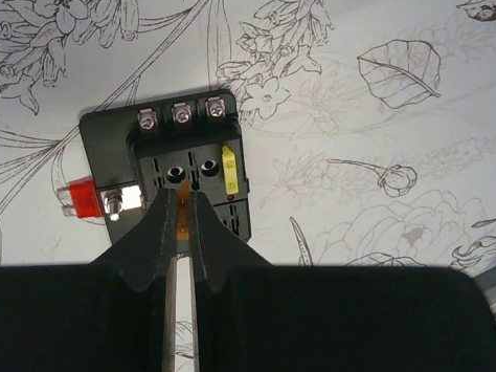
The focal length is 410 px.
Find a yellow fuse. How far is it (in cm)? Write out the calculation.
Position in the image: (226, 153)
Edges: (227, 146), (233, 194)
Apparent size = √((233 − 227)² + (194 − 146)²) = 48 px
Actual size ≈ 2.1 cm
Distance from the camera = focal length × actual size ÷ apparent size = 410 × 2.1 ÷ 48 = 17.9 cm
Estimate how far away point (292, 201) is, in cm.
21.7
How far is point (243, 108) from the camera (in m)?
0.192
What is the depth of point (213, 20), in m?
0.174
